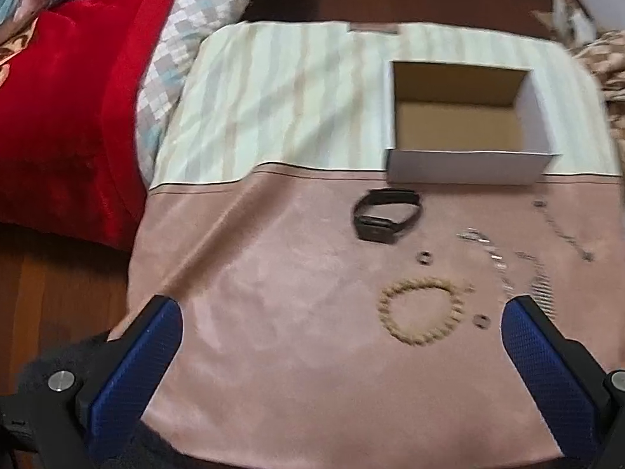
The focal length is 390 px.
(1) If the camera turned away from the red cover at pixel <31, 138> by mistake, from which edge of the view would the red cover at pixel <31, 138> leave, left or right?
(a) right
(b) left
Solution: (b)
(2) Want the cardboard box at pixel <465, 124> farther from the image centre? Push it from which side, right or left?
(a) right
(b) left
Solution: (b)
